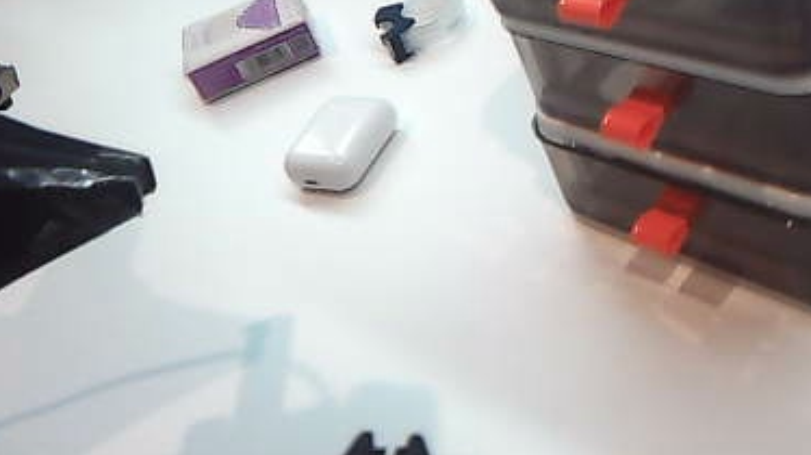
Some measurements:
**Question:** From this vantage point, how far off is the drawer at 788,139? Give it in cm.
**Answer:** Looks like 29.4 centimeters.

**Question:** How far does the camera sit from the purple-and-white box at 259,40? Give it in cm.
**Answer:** Somewhere near 55.9 centimeters.

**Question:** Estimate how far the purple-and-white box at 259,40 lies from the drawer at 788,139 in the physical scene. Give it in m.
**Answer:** I'd say 0.347 meters.

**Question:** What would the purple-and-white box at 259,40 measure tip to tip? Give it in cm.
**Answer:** My estimate is 7.5 centimeters.

